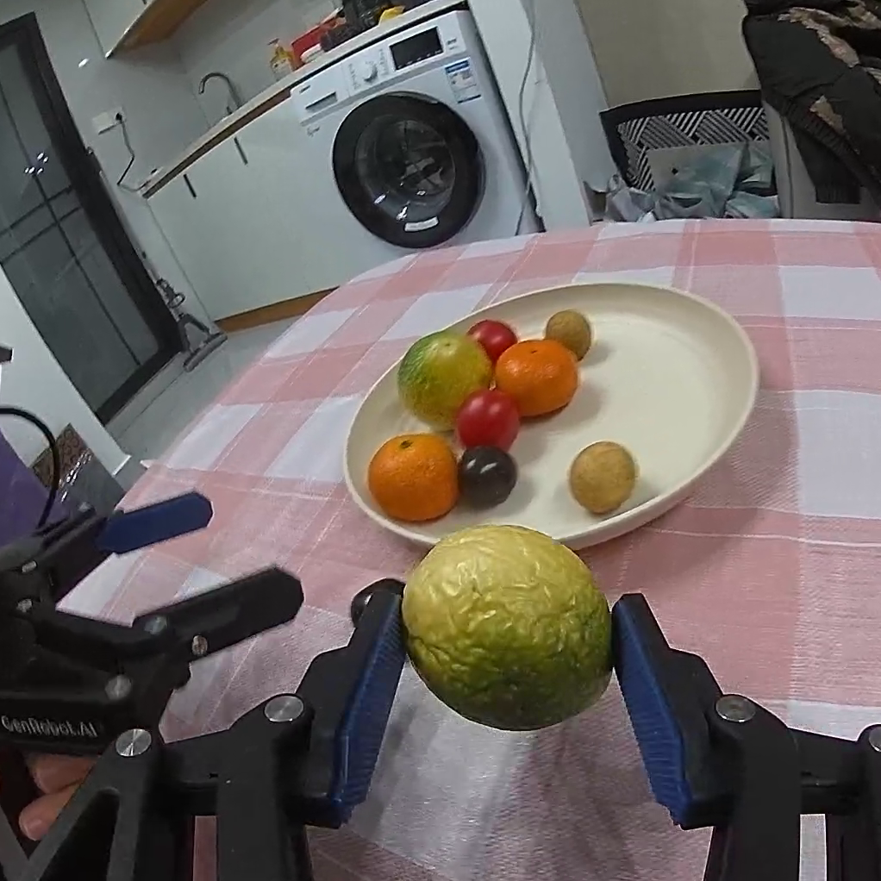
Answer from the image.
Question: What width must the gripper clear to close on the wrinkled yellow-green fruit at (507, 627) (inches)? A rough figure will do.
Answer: About 2 in.

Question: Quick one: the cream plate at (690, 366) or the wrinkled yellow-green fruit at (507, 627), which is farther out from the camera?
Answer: The cream plate.

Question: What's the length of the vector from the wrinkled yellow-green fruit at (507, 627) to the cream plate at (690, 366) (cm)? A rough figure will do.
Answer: approx 19 cm

